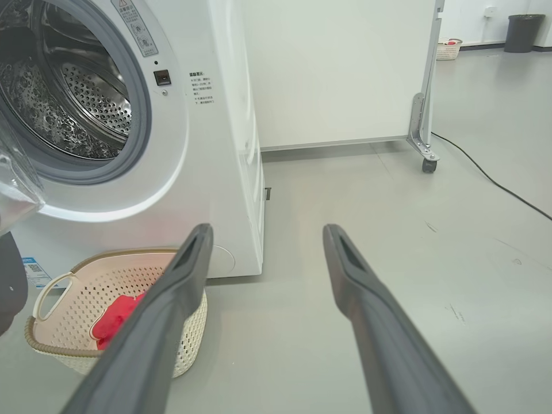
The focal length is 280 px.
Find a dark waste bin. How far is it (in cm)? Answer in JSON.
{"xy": [524, 26], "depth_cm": 211.5}
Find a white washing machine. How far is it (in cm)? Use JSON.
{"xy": [163, 91], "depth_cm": 40.9}
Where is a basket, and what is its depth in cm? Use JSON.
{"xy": [117, 273], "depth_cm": 58.7}
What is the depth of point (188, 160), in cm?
45.4
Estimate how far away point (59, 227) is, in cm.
54.6
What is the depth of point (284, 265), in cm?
66.2
